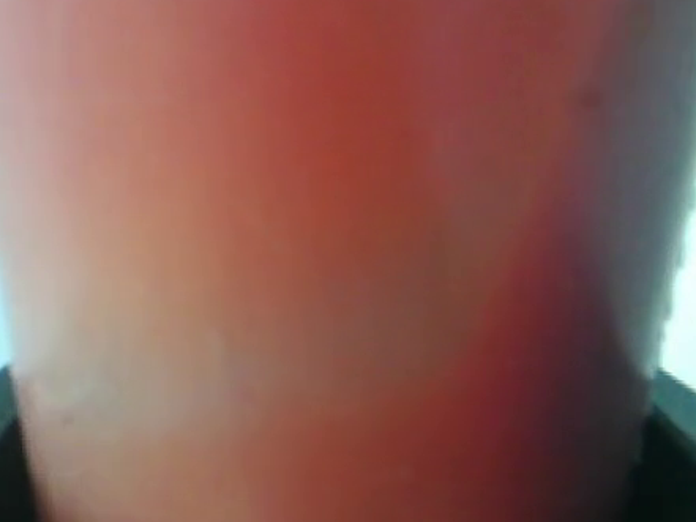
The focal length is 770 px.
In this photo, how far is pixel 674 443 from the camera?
3.27 inches

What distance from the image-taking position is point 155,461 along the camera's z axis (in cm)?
7.5

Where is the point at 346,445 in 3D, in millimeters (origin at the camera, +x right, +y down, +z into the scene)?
(0, 17, 72)

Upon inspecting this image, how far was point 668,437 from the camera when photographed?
8.4 centimetres

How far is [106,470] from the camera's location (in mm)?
78

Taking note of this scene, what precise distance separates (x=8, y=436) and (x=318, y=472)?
0.112ft

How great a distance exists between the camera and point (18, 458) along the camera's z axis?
8.4 centimetres

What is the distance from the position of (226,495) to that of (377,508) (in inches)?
0.56

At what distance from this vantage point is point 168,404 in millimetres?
72

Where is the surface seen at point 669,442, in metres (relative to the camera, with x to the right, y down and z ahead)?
(0.033, 0.018, 0.084)

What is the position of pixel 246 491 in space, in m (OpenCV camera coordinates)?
(-0.009, 0.021, 0.074)

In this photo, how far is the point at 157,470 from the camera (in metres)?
0.076

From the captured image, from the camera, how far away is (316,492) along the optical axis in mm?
74

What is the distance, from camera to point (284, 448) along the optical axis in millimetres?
72
